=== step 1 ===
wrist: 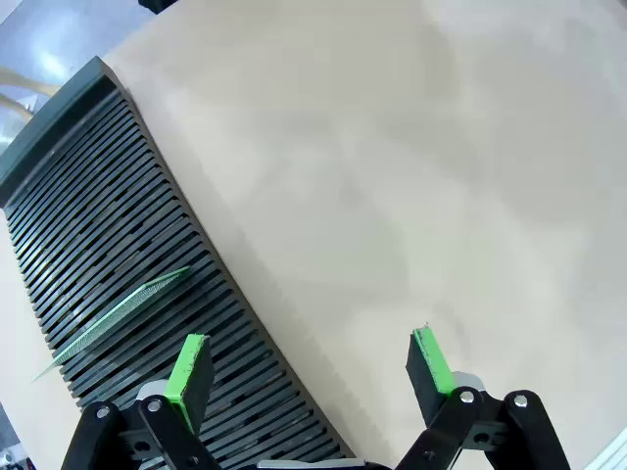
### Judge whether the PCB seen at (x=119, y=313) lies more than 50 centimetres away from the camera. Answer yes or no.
no

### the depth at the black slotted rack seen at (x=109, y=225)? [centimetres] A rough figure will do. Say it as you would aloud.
twenty-five centimetres

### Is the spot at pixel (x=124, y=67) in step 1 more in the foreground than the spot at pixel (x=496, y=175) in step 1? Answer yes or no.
no

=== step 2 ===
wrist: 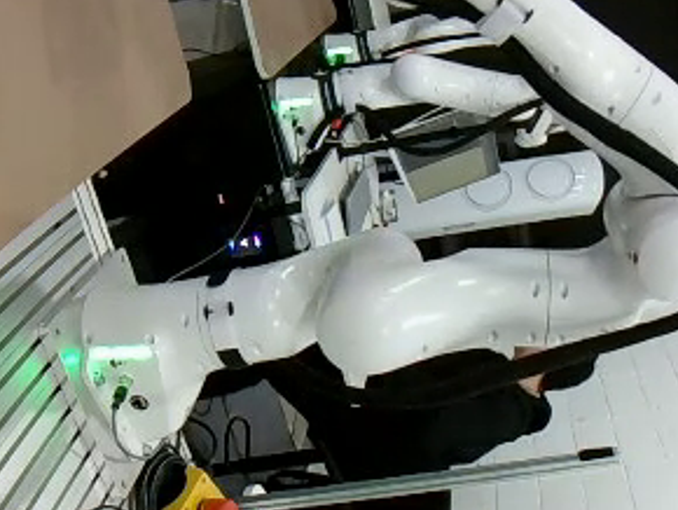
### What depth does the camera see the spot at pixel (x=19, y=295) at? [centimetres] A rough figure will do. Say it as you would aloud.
eighty-six centimetres

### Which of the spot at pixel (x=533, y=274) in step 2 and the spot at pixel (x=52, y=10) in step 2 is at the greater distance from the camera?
the spot at pixel (x=533, y=274) in step 2

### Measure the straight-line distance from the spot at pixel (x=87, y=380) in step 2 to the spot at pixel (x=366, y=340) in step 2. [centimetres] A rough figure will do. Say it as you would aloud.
thirty-two centimetres

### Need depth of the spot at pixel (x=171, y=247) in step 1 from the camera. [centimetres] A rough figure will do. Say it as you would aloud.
twenty-four centimetres

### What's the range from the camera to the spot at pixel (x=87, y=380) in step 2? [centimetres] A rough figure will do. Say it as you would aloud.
ninety-one centimetres

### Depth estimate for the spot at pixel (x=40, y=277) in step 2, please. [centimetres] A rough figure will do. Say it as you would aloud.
ninety-one centimetres

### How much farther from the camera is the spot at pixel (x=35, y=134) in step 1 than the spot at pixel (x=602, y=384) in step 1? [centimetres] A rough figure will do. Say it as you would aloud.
three centimetres

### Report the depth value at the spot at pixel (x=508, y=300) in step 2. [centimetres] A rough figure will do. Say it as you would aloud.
eighty-six centimetres

